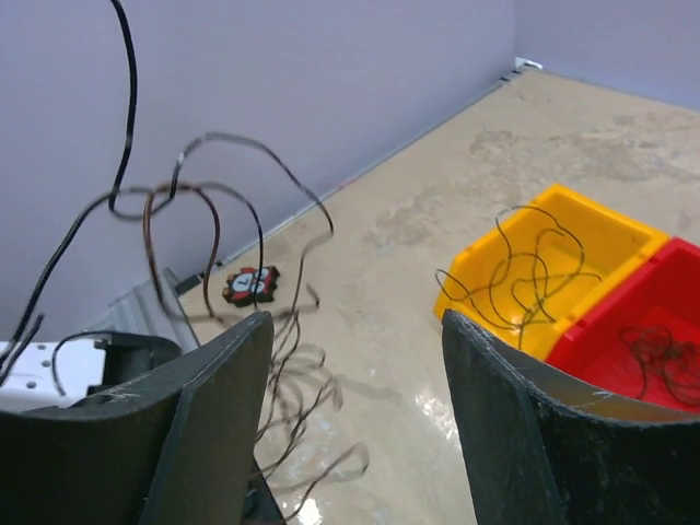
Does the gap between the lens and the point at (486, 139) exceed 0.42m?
Yes

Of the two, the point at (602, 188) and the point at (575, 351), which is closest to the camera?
The point at (575, 351)

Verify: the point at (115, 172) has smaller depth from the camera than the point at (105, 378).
No

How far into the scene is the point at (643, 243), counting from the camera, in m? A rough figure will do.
0.38m

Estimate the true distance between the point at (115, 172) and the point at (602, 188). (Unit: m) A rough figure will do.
0.61m

